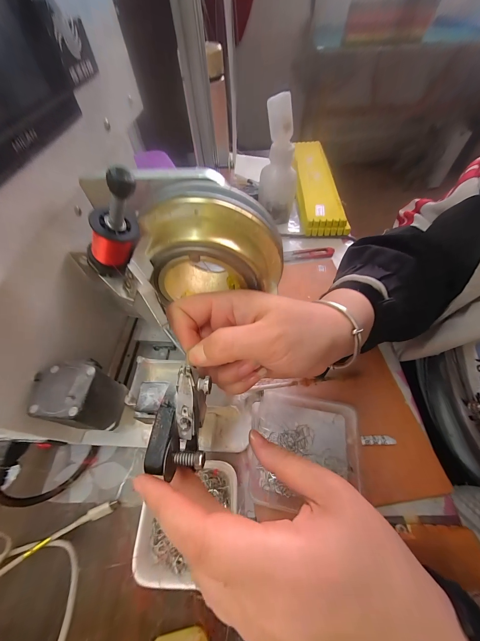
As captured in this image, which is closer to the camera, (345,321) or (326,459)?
(345,321)

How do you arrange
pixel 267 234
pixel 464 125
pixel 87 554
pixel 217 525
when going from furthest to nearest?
pixel 464 125 → pixel 87 554 → pixel 267 234 → pixel 217 525

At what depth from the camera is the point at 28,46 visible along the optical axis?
13.6 centimetres

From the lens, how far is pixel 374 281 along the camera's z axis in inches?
7.88

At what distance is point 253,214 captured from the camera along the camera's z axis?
0.498ft

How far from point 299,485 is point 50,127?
273mm

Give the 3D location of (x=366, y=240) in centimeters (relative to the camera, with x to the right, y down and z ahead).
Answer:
(13.7, -8.6, 25.3)

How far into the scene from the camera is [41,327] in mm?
203

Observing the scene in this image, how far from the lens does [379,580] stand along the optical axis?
0.108 meters

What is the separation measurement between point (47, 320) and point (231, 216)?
0.614ft

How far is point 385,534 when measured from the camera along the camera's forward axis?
0.127m

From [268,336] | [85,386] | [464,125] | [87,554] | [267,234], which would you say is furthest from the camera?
[464,125]

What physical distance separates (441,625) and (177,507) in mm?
134

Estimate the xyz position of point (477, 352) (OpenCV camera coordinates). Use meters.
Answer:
(0.213, 0.028, 0.209)

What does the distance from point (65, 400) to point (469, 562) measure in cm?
34.9

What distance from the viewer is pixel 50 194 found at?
0.162 m

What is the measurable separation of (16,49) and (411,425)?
1.394ft

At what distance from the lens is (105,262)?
158 mm

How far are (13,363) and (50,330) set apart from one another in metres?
0.039

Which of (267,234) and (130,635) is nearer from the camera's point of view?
(267,234)

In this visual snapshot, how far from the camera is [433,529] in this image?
8.19 inches

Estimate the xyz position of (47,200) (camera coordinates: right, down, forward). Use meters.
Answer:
(-0.132, -0.082, 0.160)

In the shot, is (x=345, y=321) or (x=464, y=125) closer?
(x=345, y=321)
